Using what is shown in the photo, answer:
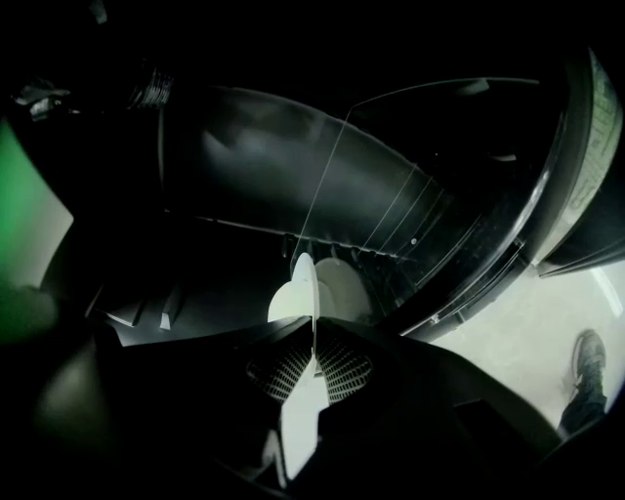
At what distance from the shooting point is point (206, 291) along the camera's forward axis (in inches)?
8.13

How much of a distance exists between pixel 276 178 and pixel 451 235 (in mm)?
528

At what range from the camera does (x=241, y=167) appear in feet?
0.838

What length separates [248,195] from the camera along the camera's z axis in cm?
29.7

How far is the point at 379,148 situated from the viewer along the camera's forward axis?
0.267 meters

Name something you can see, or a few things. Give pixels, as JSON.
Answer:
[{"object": "plate", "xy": [304, 293]}]

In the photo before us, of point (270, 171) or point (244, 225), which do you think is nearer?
point (270, 171)

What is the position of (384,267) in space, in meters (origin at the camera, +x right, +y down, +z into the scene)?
(0.237, 0.066, 0.467)

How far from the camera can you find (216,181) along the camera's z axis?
0.857ft

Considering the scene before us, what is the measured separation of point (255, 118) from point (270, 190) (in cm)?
14.5

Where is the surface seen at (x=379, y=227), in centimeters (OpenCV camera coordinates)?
(19.4, -6.1, 41.4)

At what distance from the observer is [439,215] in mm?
396

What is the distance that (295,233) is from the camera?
0.385 meters

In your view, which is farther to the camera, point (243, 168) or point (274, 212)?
point (274, 212)

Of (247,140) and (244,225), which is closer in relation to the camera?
(247,140)

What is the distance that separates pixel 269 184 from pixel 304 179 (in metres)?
0.075

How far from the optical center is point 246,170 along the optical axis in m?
0.261

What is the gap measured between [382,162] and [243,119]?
0.967ft
